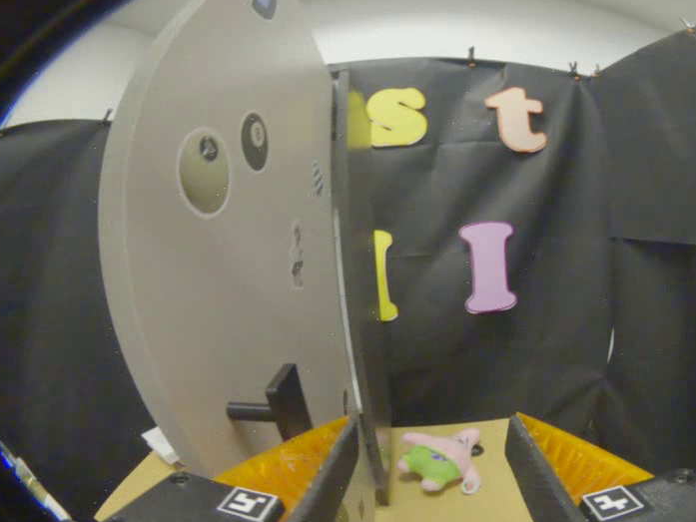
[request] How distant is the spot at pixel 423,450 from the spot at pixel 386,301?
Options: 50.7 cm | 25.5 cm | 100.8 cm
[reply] 50.7 cm
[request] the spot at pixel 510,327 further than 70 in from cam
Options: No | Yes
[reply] No
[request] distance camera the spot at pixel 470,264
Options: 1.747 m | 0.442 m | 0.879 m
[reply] 0.879 m
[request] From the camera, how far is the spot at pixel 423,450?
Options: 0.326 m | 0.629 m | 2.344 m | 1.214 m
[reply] 0.629 m
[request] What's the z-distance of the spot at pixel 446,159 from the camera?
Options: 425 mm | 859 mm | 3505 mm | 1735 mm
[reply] 859 mm
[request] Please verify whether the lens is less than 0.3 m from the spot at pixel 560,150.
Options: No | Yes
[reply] No
